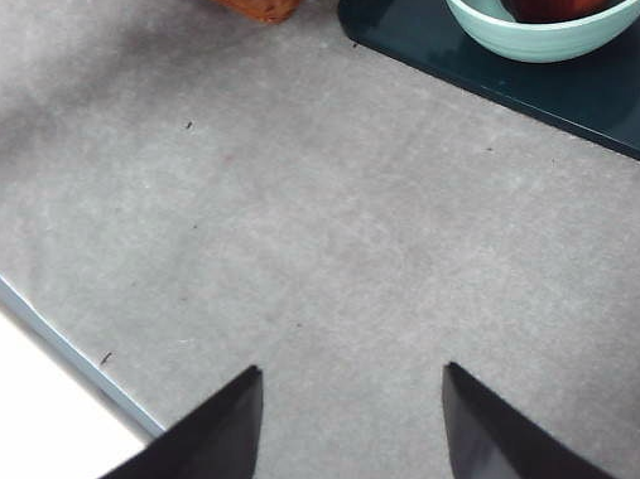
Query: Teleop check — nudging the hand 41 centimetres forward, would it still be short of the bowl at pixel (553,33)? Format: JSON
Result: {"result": false}
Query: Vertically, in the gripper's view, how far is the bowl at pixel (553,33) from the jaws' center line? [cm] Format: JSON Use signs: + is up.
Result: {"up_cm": 6.8}
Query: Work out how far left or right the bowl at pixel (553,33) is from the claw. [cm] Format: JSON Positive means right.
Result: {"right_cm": 9.8}
